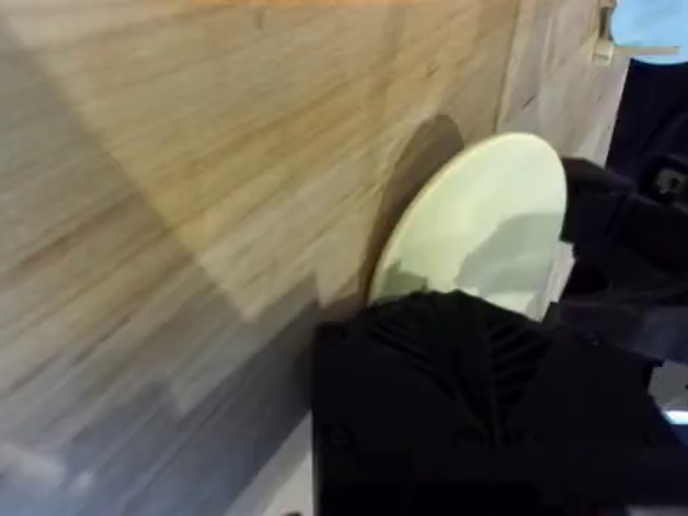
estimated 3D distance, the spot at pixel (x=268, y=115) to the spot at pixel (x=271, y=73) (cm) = 0.9
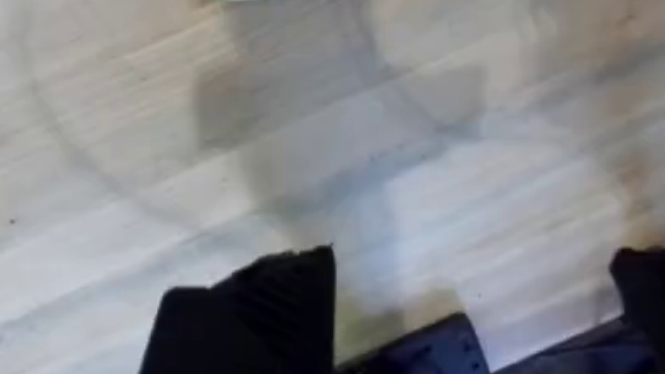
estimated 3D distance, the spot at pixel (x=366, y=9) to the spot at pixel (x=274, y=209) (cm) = 15.1
